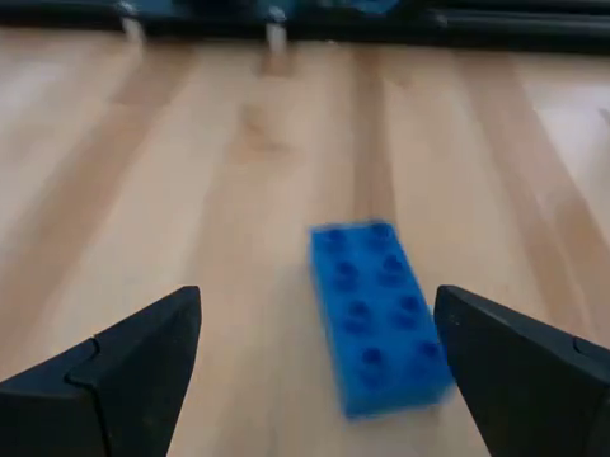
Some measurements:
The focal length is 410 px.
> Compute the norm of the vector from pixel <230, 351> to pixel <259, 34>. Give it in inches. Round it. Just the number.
10
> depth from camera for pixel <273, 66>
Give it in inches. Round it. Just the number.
12
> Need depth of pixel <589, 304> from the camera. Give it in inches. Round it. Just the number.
6
